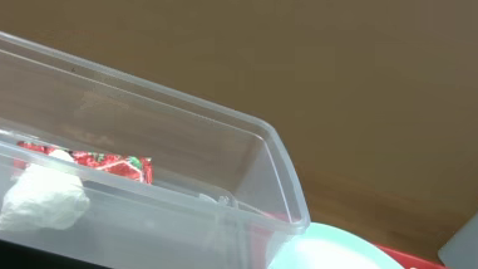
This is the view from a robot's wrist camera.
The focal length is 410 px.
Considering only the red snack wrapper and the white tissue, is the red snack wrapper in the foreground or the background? the background
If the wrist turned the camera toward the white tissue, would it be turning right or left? left
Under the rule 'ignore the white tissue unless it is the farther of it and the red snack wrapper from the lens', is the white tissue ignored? yes
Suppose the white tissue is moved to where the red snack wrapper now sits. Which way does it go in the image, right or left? right
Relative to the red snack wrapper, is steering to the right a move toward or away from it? away from
